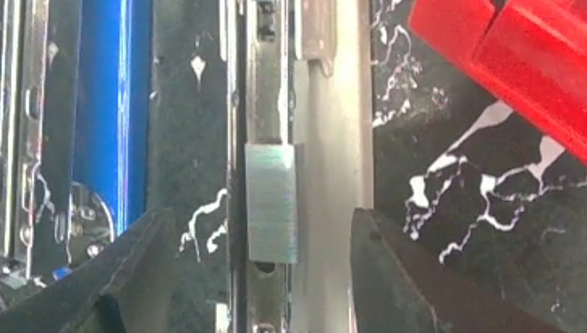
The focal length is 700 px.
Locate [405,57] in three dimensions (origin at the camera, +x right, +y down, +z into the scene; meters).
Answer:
(0.028, -0.027, 0.174)

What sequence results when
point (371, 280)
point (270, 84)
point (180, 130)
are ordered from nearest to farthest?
point (371, 280)
point (270, 84)
point (180, 130)

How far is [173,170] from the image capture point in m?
0.207

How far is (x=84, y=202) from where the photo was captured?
0.662 feet

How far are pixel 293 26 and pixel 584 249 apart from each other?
0.084 meters

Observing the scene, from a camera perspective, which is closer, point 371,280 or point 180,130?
point 371,280

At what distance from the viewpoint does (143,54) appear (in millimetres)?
202

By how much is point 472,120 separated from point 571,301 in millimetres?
48

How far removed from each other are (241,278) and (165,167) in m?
0.053

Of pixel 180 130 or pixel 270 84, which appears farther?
pixel 180 130

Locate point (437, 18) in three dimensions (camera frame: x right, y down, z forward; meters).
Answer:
(0.027, -0.028, 0.132)

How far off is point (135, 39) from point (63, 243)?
0.061m

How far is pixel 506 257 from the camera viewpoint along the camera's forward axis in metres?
0.173

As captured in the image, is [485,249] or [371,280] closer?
[371,280]

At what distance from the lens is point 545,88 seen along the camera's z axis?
0.128m

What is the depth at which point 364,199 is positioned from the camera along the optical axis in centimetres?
17.9

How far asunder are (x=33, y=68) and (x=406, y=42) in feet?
0.327

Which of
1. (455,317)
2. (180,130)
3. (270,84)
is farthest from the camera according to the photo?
(180,130)

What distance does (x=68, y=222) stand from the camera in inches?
7.77

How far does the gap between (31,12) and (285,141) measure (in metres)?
0.080

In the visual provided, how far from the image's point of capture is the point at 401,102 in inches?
6.94

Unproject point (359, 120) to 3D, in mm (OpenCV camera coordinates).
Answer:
(16, -12, 175)

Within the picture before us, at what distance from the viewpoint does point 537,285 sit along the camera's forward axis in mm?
171
